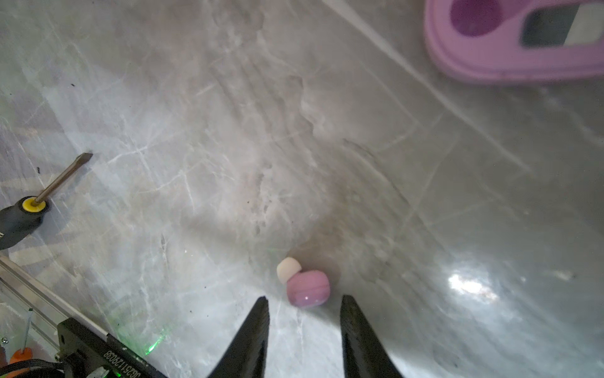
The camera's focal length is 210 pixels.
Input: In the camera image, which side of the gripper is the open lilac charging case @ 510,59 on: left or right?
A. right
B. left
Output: A
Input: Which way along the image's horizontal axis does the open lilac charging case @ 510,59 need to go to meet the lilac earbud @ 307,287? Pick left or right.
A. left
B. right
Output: A
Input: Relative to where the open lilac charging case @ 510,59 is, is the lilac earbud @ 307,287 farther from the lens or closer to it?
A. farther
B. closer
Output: A
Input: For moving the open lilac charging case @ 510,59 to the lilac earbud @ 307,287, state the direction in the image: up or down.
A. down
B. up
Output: A
